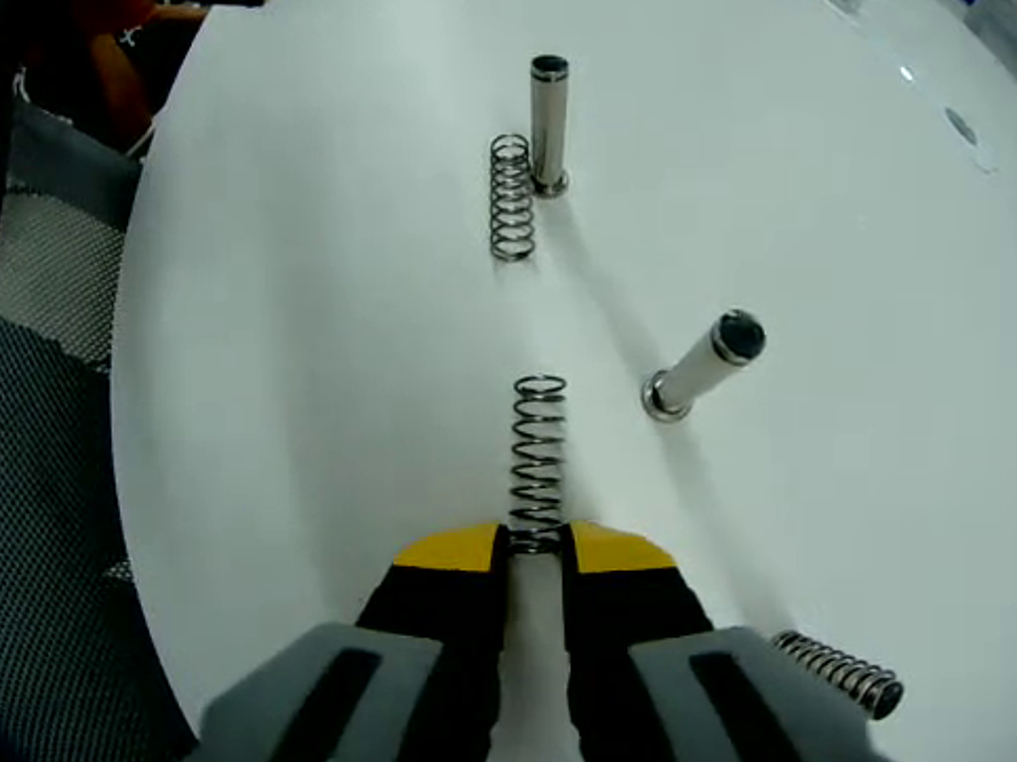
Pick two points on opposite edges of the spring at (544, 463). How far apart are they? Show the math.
Real size ≈ 1.5 cm
Endpoints: (513, 463), (563, 464)
Size in pixels = √((563 - 513)² + (464 - 463)²) = 50 px
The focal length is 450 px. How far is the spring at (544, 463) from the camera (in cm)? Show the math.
Depth = focal length × real size / size in pixels = 450 × 1.5 / 50 = 13.5 cm
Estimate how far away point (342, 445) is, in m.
0.130
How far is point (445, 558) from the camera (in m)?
0.085
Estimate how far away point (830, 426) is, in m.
0.131
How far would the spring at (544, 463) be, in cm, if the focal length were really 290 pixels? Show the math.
Depth = focal length × real size / size in pixels = 290 × 1.5 / 50 = 8.7 cm
